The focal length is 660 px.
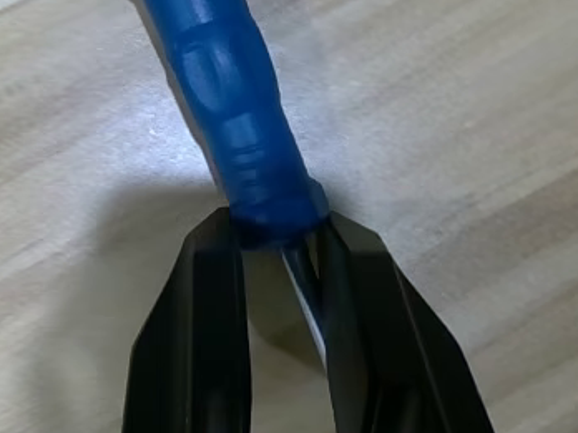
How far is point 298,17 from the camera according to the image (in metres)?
0.153

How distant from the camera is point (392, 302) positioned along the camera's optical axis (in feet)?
0.333

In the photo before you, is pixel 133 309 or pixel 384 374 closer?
pixel 384 374

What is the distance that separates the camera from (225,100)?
12.6 cm

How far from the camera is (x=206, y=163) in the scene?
0.485 feet

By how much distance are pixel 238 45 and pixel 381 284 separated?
0.183 feet

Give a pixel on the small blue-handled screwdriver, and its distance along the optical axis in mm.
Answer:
(208, 32), 129 mm

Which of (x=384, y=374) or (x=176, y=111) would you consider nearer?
(x=384, y=374)

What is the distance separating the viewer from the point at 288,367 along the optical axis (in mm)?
152

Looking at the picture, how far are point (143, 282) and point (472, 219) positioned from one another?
0.076 meters

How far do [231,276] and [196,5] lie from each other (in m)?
0.057

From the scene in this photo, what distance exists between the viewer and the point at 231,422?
0.279ft

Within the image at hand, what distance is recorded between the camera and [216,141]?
12.9 centimetres

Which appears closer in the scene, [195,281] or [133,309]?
[195,281]

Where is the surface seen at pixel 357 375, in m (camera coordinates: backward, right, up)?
(-0.097, 0.010, -0.023)

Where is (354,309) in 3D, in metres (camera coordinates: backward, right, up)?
(-0.101, 0.010, -0.014)

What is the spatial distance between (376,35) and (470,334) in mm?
73

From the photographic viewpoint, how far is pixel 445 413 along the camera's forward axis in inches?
3.35
